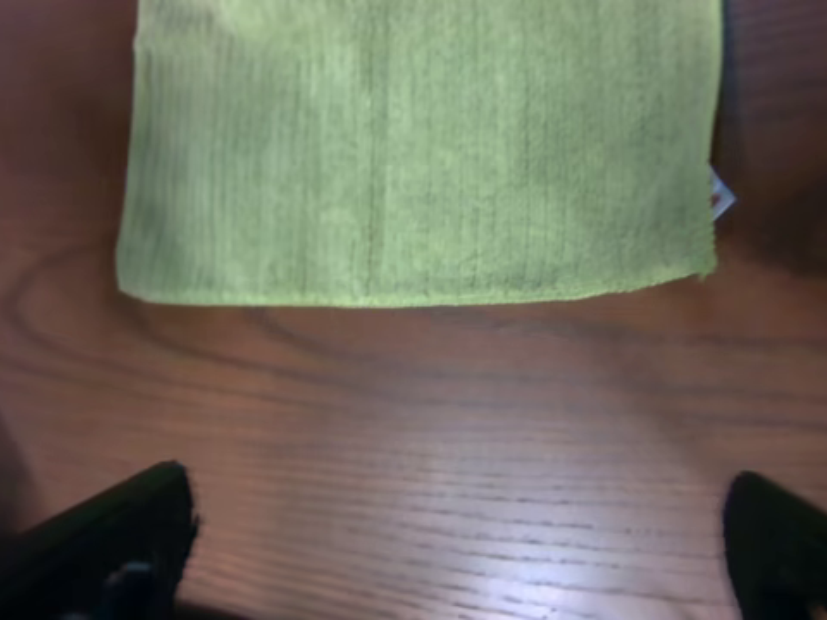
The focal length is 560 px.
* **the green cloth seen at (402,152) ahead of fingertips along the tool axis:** 185mm
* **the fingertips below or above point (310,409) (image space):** below
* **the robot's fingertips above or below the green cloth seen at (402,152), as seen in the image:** below
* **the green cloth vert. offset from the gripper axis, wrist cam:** up: 30mm
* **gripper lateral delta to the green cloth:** left: 24mm
